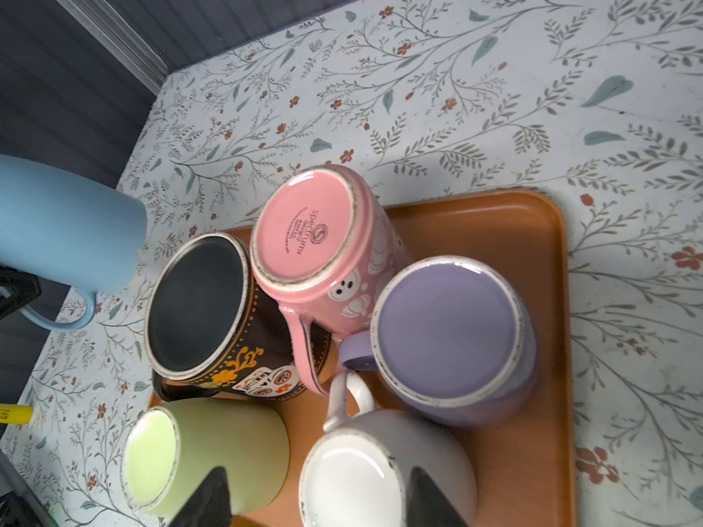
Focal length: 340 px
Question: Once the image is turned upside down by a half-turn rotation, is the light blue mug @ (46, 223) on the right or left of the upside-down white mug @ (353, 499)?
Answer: right

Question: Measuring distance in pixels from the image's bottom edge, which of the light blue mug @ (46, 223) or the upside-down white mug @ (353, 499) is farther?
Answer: the light blue mug

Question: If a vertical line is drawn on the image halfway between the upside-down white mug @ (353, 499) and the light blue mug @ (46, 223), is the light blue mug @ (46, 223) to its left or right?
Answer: left

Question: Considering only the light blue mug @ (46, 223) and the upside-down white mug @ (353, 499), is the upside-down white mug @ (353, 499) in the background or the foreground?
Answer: the foreground

